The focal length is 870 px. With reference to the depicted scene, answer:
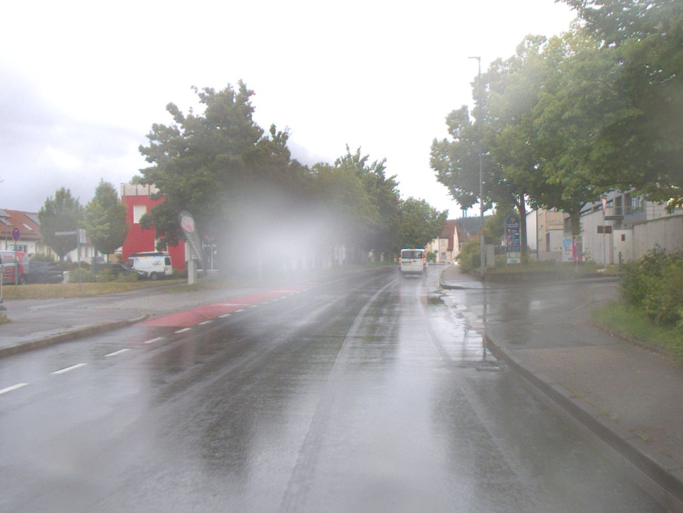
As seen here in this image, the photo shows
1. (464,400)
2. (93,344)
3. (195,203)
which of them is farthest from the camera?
(195,203)

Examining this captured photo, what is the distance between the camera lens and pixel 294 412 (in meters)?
8.69

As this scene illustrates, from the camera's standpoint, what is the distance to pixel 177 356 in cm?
4121

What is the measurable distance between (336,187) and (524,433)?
4912cm

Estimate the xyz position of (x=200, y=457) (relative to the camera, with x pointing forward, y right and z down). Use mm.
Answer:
(6800, -1085, 1475)

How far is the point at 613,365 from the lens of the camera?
11030 millimetres

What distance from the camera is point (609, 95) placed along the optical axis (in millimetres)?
15715

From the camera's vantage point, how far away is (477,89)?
44311 millimetres

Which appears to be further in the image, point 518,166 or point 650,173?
point 518,166

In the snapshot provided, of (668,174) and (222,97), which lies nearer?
(668,174)

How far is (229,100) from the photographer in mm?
42360

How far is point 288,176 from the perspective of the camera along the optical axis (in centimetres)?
4333

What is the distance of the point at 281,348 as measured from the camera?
136 feet

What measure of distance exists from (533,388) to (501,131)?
3010 cm

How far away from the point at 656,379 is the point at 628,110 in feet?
21.8

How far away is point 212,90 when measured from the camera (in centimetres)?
4350

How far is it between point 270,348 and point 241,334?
4.91ft

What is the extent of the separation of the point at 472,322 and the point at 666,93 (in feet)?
21.9

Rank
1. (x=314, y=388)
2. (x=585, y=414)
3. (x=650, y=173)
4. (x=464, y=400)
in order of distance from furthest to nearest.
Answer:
1. (x=650, y=173)
2. (x=314, y=388)
3. (x=464, y=400)
4. (x=585, y=414)

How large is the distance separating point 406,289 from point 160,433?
49.8 meters

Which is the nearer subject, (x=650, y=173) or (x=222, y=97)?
(x=650, y=173)

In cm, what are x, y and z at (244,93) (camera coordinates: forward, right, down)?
(4382, -482, -773)

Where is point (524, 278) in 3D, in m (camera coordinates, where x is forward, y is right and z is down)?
(37.38, 7.90, 0.90)
